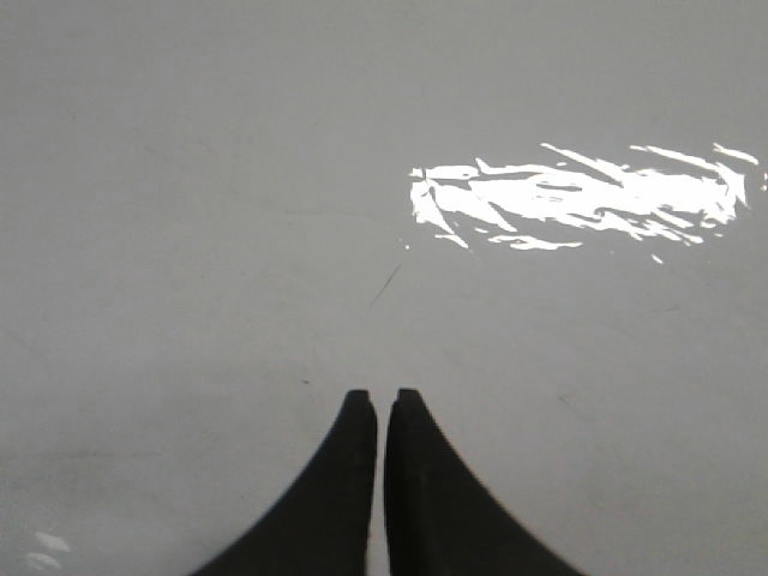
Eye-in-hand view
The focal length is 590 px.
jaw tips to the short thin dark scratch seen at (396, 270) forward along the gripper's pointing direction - 8.1 centimeters.
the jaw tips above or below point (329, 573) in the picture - Above.
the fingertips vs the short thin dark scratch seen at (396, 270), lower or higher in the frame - Lower.
